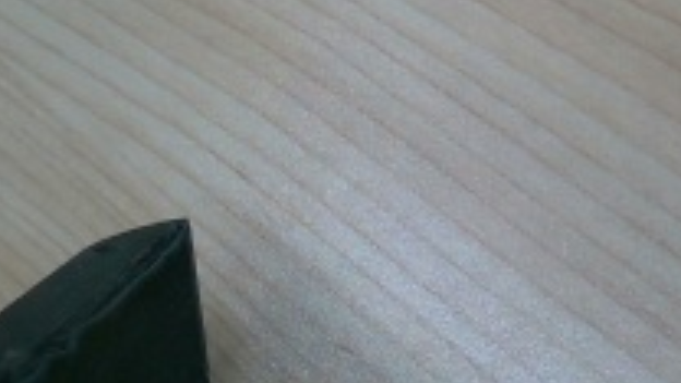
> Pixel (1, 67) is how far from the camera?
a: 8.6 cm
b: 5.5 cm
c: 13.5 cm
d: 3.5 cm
c
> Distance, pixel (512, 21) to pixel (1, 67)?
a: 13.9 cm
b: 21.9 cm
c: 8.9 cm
c
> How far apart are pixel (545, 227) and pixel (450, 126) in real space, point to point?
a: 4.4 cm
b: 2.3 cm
b
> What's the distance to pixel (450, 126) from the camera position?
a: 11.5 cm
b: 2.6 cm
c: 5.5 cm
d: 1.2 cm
a
